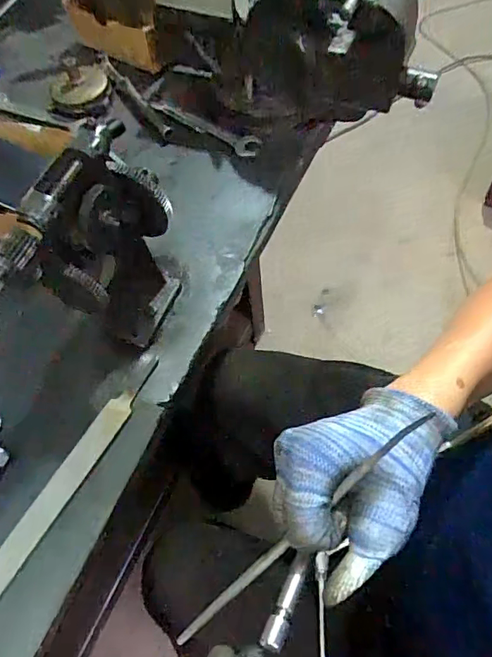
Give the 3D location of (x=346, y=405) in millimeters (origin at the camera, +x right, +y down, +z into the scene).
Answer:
(121, 93, 579)

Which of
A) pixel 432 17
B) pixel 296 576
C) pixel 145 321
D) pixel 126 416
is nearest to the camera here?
pixel 296 576

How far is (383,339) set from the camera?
117.5cm

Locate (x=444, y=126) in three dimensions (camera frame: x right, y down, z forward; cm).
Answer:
(62.5, -63.0, 157.1)

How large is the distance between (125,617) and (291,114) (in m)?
0.839

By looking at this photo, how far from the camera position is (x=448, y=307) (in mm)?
1170

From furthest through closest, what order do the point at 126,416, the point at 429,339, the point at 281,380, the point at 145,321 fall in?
1. the point at 429,339
2. the point at 281,380
3. the point at 145,321
4. the point at 126,416

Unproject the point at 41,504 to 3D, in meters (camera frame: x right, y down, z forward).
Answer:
(-0.171, 0.148, 0.398)

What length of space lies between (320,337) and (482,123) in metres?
1.004

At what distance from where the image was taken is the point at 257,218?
0.557 m

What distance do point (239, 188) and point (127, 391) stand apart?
0.274 metres

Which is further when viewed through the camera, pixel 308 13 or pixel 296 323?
pixel 296 323

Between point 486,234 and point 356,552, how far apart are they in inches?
48.91

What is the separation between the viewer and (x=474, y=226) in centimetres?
129.3

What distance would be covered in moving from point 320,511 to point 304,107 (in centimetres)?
53.1

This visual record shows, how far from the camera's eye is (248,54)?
22.81 inches

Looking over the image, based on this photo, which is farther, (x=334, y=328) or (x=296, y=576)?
(x=334, y=328)

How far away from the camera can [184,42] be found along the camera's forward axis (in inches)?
24.20

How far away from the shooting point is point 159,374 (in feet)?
1.491

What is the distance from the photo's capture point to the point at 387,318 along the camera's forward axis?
1.184 meters

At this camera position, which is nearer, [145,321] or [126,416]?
[126,416]

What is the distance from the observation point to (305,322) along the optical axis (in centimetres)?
119.4

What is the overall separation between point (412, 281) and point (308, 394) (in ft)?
2.486
